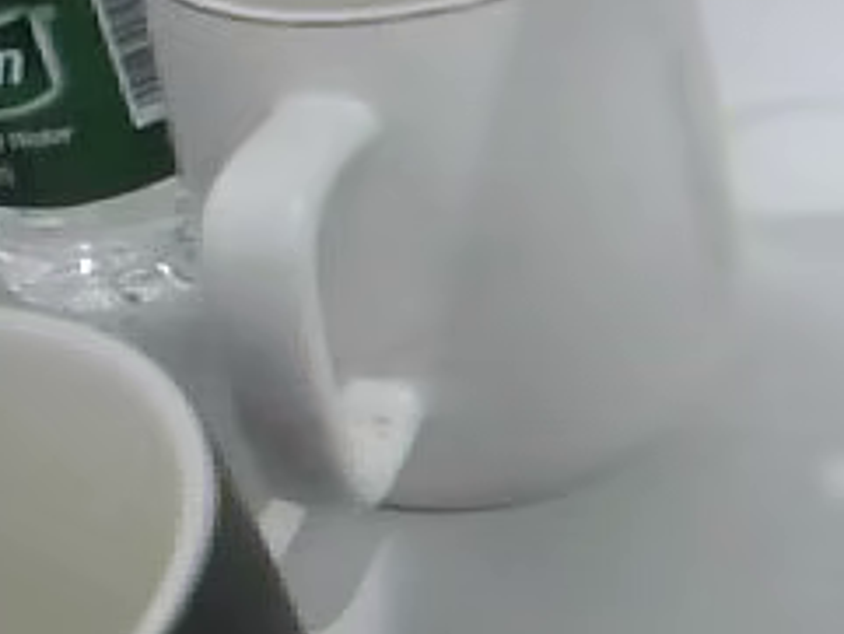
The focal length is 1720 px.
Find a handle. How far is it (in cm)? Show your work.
Position in the image: (334, 439)
Edges: (275, 109), (338, 496)
Apparent size = √((338 − 275)² + (496 − 109)²) = 392 px
Actual size ≈ 5.2 cm
Distance = focal length × actual size / apparent size = 1720 × 5.2 / 392 = 22.8 cm
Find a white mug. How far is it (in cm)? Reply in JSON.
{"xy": [425, 22], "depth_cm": 22.8}
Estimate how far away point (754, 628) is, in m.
0.250
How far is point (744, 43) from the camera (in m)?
0.395
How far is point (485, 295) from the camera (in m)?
0.252
